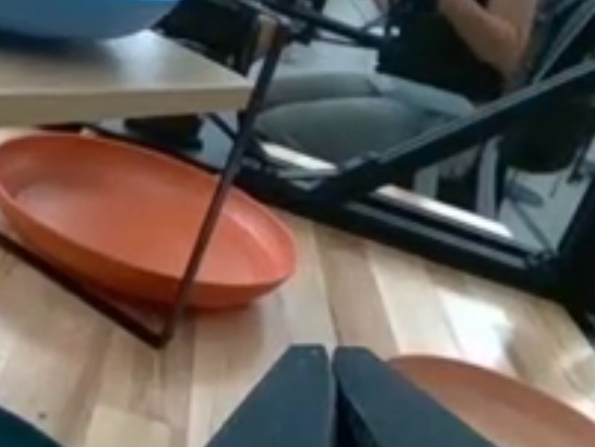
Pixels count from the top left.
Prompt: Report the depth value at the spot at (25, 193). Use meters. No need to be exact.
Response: Approx. 0.56 m

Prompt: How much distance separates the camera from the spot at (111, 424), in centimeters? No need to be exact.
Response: Approx. 42 cm

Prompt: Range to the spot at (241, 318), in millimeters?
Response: Approx. 566 mm

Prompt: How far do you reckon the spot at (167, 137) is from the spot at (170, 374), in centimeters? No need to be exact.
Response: Approx. 29 cm

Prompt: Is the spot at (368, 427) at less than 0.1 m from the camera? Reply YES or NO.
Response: YES

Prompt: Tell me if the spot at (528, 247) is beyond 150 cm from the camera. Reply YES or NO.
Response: NO

